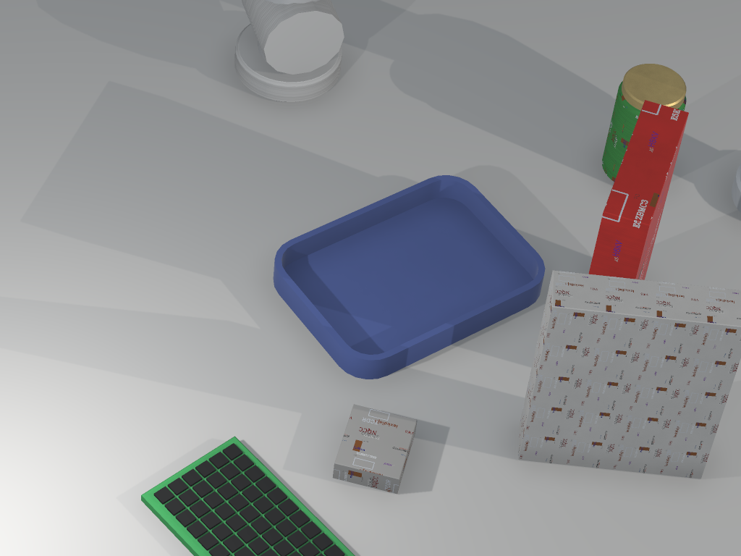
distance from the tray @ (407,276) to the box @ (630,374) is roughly 0.39 m
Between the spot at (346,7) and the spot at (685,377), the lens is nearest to the spot at (685,377).
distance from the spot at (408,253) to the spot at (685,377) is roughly 0.45 m
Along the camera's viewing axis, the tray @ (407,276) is 2.57 m out.
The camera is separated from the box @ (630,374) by 2.28 m.
